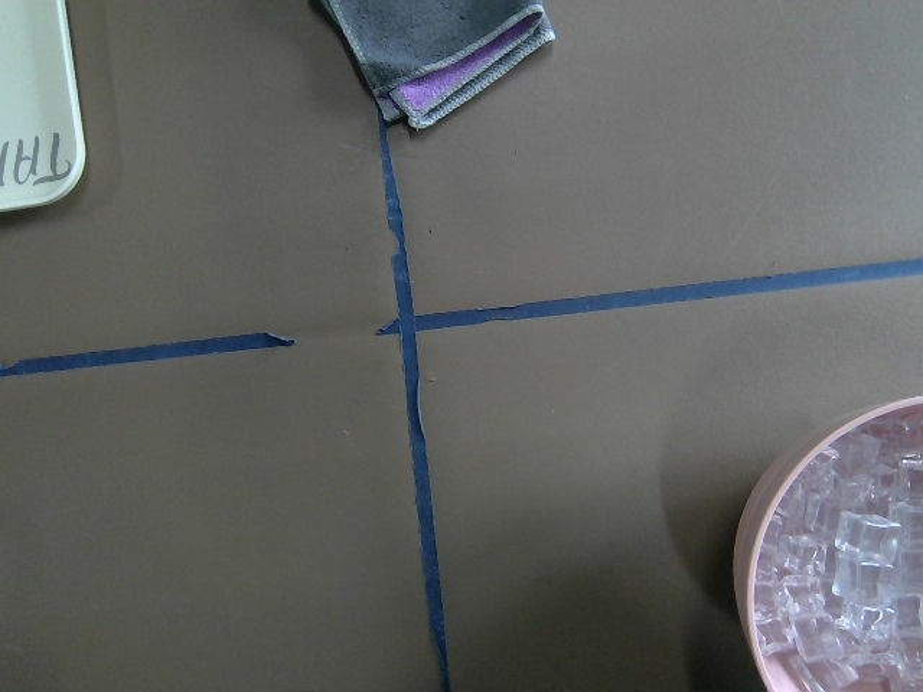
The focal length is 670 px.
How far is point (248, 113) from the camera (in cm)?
43.1
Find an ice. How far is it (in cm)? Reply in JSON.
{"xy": [863, 534], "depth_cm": 36.1}
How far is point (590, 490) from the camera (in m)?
0.422
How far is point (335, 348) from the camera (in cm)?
42.8
